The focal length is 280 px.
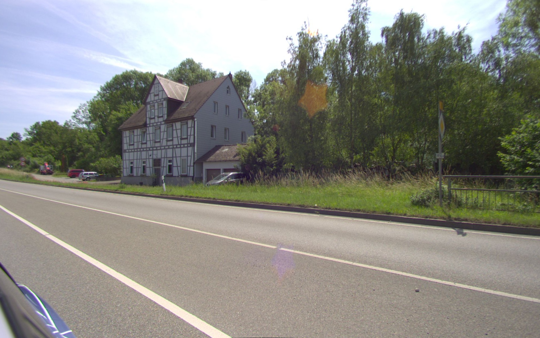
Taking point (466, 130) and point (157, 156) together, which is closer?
point (466, 130)

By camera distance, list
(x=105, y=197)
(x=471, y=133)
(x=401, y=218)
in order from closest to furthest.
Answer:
(x=401, y=218) → (x=105, y=197) → (x=471, y=133)

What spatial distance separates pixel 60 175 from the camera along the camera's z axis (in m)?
63.0

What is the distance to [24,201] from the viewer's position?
14.1 meters

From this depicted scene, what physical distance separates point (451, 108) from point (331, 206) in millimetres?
12307

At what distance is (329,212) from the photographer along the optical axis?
29.0 ft

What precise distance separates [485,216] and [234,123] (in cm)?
3391

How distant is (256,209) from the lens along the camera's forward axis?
1069 centimetres

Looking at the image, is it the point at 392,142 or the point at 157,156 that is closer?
the point at 392,142

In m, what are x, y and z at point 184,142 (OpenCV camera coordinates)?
(-9.88, -3.06, 34.00)

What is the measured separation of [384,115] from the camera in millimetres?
20152

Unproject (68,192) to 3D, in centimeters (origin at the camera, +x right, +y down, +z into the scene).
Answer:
(-1417, 173, 2014)

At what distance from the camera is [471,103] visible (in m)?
16.5

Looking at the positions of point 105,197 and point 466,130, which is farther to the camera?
point 466,130

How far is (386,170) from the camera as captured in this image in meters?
19.5

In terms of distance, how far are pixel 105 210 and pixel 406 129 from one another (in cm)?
1626

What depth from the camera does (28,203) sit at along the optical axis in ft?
44.0

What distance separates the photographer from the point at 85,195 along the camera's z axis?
17.4 meters

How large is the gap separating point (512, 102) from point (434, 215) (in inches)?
524

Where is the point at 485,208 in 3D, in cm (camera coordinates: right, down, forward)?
(590, 105, 755)

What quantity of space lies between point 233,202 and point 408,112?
39.8 ft

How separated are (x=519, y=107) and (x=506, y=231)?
16.1 m

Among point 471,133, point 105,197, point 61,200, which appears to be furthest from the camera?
point 471,133
